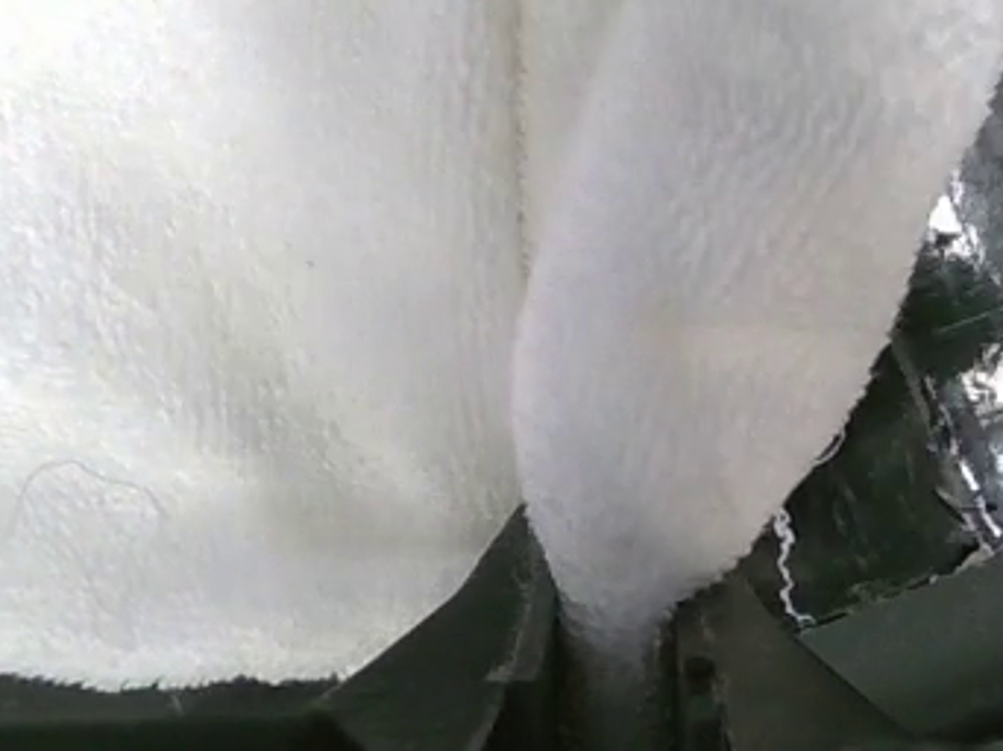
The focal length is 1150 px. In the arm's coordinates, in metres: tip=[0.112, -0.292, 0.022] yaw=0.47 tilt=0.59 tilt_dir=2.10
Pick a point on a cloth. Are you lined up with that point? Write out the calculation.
Cloth: pixel (244, 171)
Going straight down, the gripper lands at: (623, 549)
Gap right in the picture ≈ -0.045 m
Gap up in the picture ≈ 0.048 m
Picture right, in the arm's axes = (cos(yaw), sin(yaw)) = (cos(0.47), sin(0.47)) = (0.892, 0.453)
Picture up, in the arm's axes = (-sin(yaw), cos(yaw)) = (-0.453, 0.892)
Move = gap right × picture right + gap up × picture up = -0.045 × (0.892, 0.453) + 0.048 × (-0.453, 0.892) = (-0.062, 0.022) m
Goal = tip + move = (0.112, -0.292) + (-0.062, 0.022) = (0.050, -0.270) m
Distance to move = √((-0.062)² + 0.022²) = 0.066 m
Lined up (within 0.02 m)? 0.066 ≥ 0.02, so no
